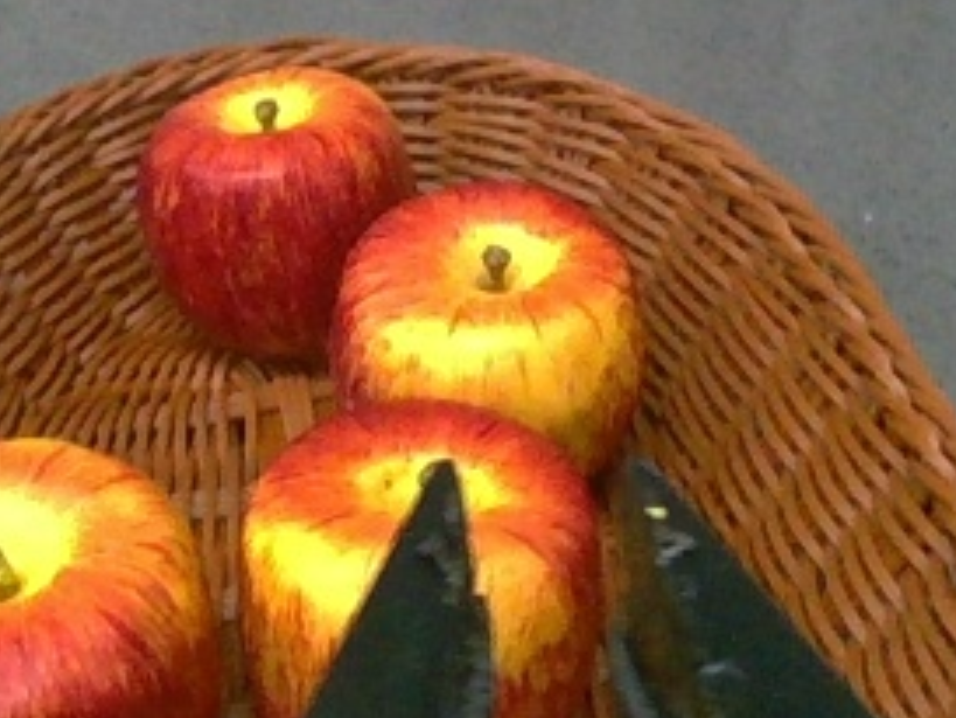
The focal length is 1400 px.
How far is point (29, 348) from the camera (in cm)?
36.2
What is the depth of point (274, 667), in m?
0.243
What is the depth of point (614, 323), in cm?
29.6
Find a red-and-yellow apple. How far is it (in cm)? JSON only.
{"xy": [485, 295], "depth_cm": 29.6}
